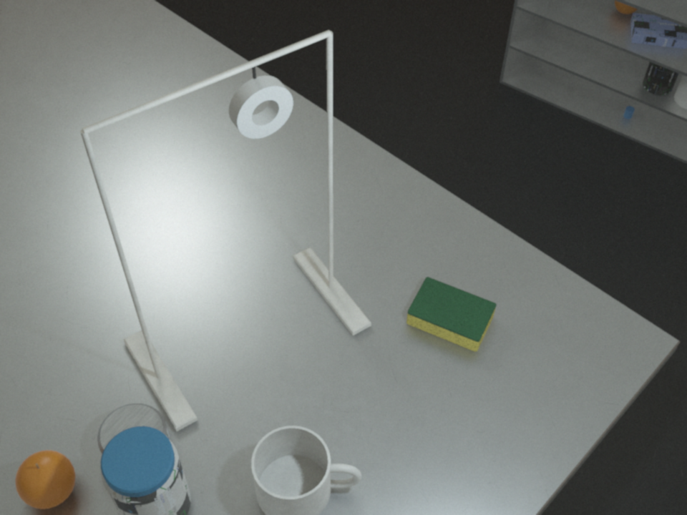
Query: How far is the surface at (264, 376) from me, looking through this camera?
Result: It's about 46.6 in away.
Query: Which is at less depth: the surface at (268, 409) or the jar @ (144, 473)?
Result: Should be the jar @ (144, 473).
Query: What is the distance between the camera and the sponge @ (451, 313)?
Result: Maybe 47.7 in.
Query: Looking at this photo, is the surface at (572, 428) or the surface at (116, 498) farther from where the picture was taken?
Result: That's the surface at (572, 428).
